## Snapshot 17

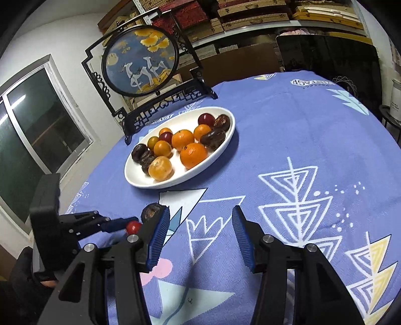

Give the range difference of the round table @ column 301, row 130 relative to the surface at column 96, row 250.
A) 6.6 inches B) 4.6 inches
A
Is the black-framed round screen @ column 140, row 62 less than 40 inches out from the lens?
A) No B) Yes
B
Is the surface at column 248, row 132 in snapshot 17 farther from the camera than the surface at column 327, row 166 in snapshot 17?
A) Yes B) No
A
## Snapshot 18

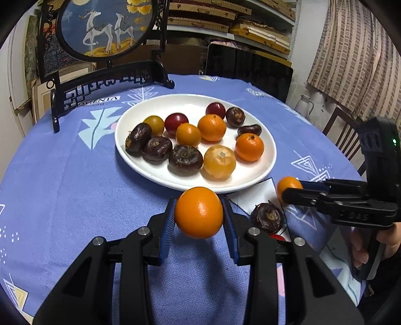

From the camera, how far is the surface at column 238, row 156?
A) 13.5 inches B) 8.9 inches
B
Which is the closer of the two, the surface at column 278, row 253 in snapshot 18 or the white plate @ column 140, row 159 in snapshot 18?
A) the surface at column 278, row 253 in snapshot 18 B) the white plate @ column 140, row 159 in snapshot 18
A
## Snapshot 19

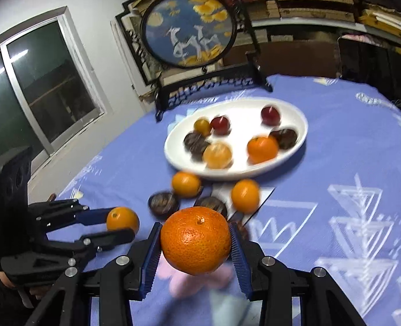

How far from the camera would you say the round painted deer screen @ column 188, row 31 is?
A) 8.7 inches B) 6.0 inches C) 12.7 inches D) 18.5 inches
D
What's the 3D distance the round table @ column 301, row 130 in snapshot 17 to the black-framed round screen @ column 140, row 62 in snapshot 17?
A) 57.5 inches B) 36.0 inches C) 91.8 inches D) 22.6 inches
D
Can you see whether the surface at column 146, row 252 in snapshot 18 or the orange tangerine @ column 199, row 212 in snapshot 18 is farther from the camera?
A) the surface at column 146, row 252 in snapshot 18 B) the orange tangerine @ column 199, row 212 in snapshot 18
B
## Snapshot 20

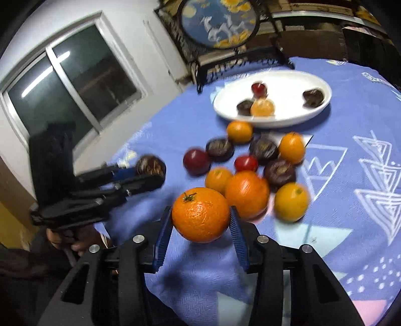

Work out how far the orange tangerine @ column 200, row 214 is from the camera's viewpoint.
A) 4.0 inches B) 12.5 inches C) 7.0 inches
A
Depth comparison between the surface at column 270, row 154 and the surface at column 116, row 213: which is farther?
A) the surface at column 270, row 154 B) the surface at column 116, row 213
B
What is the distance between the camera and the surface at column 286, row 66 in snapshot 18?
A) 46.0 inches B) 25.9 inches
A
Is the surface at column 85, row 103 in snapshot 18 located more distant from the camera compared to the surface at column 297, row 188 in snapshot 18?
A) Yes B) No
A
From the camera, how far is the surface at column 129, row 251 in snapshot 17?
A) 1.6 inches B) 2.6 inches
B
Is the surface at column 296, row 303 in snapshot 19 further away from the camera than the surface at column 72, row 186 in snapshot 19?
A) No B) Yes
A
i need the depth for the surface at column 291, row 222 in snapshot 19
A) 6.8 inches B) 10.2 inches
A
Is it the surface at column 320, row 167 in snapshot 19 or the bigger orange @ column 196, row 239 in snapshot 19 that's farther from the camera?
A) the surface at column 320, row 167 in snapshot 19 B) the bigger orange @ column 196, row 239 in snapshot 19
A
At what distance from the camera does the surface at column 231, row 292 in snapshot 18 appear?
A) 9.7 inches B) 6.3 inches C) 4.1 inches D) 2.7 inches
C
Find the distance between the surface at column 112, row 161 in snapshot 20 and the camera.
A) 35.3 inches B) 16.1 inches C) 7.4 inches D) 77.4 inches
B
